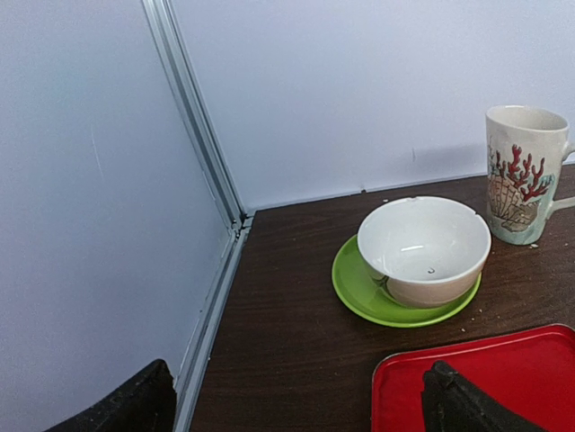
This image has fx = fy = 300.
Gripper-view vertical move to the dark red tray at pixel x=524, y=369 ... Down.
gripper tip distance to the green saucer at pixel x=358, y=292 ... 0.20 m.
the seashell mug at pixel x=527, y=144 sideways distance from gripper ... Right: 0.21 m.
wrist image vertical delta from the gripper's centerline to the seashell mug ... Up: 0.07 m.
lateral correction for the dark red tray ... Right: 0.18 m.
forward gripper travel left to the seashell mug ... 0.16 m.
